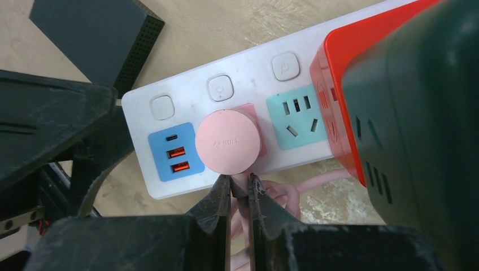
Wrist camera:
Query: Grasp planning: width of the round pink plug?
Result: The width across the round pink plug works out to 0.035 m.
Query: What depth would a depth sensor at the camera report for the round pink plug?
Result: Along the camera's viewing axis, the round pink plug is 0.130 m out.
